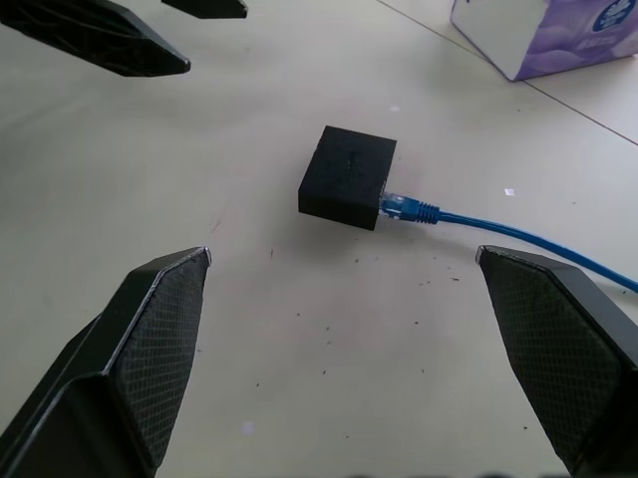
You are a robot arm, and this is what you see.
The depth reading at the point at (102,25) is 164 millimetres.
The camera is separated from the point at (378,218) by 215 millimetres.
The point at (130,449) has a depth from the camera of 62 millimetres.
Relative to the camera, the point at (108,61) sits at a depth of 176 millimetres.
